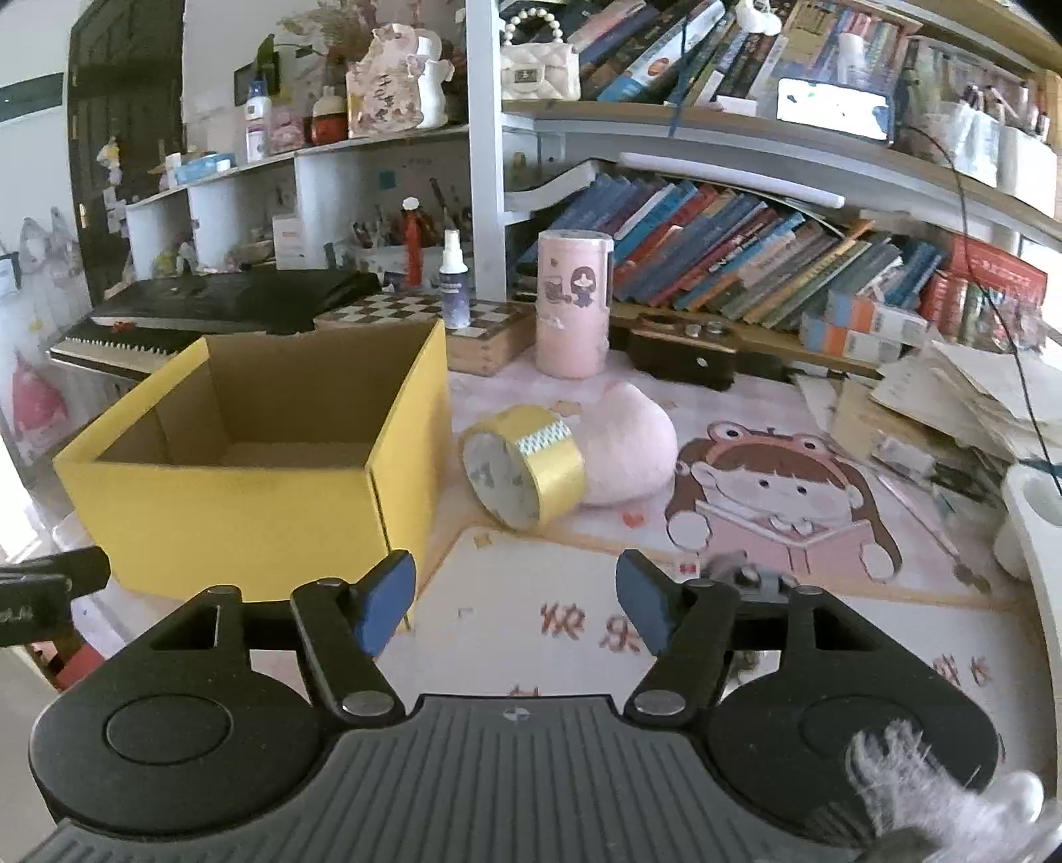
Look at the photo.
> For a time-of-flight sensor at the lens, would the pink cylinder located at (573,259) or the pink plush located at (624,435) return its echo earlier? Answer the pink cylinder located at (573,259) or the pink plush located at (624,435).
the pink plush
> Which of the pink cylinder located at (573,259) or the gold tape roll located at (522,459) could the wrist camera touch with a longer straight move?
the pink cylinder
